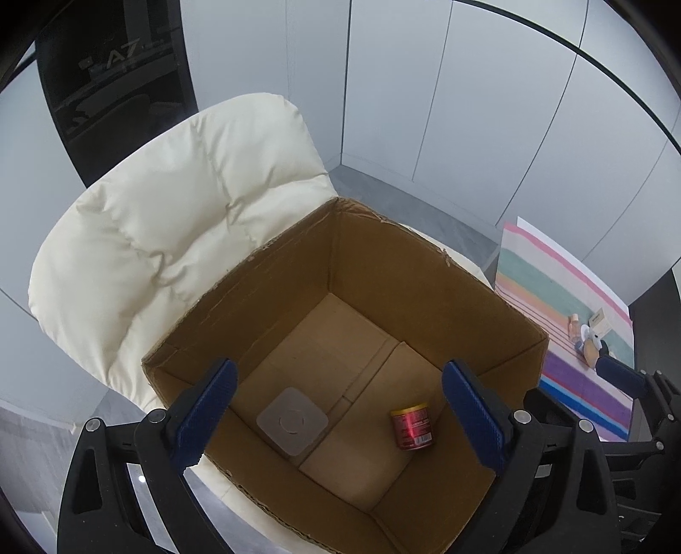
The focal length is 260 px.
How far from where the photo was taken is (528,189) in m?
0.81

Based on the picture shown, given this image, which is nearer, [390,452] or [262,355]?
[390,452]

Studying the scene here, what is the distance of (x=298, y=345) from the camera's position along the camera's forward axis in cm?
40.9

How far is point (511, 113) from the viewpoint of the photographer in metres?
0.64

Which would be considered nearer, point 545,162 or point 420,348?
point 420,348

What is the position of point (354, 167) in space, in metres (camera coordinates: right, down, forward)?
(0.087, -0.664, 1.322)

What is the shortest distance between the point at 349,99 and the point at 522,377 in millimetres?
1275

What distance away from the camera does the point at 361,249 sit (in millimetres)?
324

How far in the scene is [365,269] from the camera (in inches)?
13.68

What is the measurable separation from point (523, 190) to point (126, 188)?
4.027 feet

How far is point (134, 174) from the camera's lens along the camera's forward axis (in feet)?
0.77

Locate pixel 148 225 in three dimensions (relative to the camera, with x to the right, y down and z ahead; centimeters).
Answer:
(-24.7, -8.2, 26.8)

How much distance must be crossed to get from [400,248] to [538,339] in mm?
187

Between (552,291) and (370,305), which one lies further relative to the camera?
(552,291)

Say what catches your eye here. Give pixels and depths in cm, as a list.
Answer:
- red can (411,427): 30.8 cm
- open cardboard box (425,272): 27.8 cm
- frosted plastic container (292,421): 32.1 cm
- cream padded chair (170,230): 29.6 cm

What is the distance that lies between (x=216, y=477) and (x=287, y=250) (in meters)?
0.27

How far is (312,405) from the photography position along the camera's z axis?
33.7cm

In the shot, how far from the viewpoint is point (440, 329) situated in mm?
327
